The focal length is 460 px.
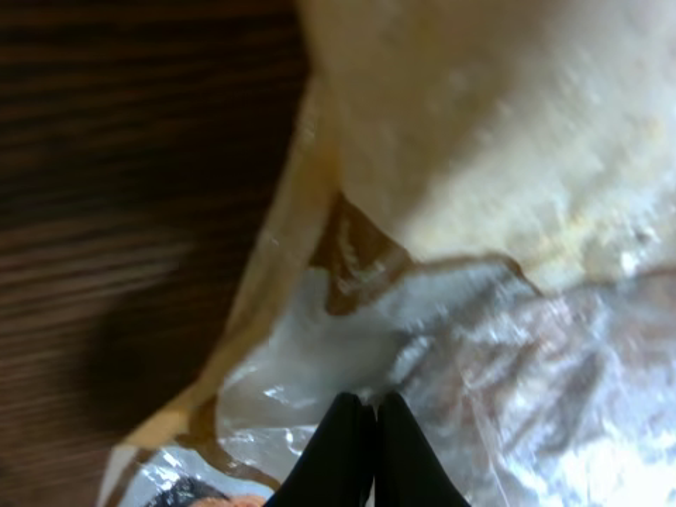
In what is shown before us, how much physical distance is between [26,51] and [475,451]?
0.426ft

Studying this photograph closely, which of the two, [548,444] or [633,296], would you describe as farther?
[548,444]

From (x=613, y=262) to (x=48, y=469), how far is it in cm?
14.8

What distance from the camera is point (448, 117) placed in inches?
2.88

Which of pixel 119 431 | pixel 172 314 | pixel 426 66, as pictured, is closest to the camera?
pixel 426 66

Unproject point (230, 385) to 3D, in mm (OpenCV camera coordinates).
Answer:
(-25, 30, 107)

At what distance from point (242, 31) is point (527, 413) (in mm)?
112

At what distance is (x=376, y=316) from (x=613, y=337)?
2.44 inches

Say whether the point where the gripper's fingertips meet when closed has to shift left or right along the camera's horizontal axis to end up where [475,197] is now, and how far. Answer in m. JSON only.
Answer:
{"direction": "right", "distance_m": 0.021}

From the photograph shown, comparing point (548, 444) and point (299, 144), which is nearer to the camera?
point (299, 144)

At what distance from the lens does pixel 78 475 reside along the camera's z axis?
12.5 centimetres

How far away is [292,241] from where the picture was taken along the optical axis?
3.37 inches

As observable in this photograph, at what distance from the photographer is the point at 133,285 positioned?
87 millimetres

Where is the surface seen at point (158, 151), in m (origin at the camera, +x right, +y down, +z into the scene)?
(-0.028, -0.016, 0.072)

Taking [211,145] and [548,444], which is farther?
[548,444]

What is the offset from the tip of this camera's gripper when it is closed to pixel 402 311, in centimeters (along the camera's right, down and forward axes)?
(1.0, -2.2, 0.1)

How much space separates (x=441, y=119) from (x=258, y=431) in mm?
86

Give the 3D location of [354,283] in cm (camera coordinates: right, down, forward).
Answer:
(0.3, 0.6, 9.1)

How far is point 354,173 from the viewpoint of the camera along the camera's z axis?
0.257 ft

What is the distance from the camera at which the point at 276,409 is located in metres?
0.110

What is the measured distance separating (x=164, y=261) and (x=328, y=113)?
0.133 ft

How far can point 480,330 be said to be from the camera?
0.339ft

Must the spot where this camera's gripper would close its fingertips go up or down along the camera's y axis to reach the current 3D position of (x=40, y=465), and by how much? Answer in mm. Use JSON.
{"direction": "down", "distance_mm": 20}

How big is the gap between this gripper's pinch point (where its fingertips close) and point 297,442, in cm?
2.8

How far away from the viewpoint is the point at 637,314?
0.107 metres

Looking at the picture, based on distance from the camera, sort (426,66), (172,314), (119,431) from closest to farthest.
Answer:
(426,66), (172,314), (119,431)

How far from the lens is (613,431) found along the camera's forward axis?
0.129 meters
